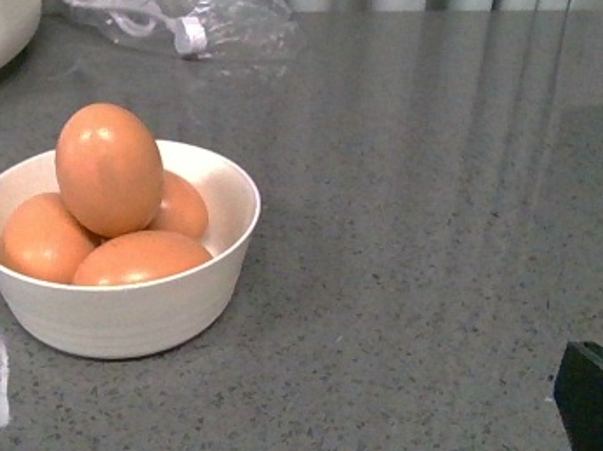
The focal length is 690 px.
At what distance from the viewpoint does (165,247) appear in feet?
0.861

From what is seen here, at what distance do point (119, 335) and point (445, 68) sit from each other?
41.9 cm

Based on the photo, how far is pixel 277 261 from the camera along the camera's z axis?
0.335 meters

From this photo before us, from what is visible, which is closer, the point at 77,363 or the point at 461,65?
the point at 77,363

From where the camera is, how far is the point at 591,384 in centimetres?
9.8

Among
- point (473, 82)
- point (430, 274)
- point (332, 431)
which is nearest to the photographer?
point (332, 431)

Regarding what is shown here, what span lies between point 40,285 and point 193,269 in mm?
54

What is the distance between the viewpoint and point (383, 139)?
46.1 centimetres

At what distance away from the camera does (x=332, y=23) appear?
0.688 m

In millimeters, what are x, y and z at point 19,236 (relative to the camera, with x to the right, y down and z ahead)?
(-114, 5, 269)

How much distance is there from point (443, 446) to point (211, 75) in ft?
1.250

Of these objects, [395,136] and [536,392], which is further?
[395,136]

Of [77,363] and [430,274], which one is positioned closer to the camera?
[77,363]

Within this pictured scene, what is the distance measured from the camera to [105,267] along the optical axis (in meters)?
0.251

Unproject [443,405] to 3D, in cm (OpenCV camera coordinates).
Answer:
(5.1, 6.6, 26.5)

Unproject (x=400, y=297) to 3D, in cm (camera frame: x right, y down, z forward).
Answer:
(4.3, 3.2, 31.8)

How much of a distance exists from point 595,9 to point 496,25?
0.131 metres

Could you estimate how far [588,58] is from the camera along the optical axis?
0.618 metres

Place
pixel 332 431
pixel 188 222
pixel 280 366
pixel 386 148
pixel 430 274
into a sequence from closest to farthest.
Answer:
pixel 332 431 → pixel 280 366 → pixel 188 222 → pixel 430 274 → pixel 386 148

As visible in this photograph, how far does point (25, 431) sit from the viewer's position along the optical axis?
23.6 cm

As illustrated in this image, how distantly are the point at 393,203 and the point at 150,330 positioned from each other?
0.178m

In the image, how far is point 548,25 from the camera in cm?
70.2

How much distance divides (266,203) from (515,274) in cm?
13.0
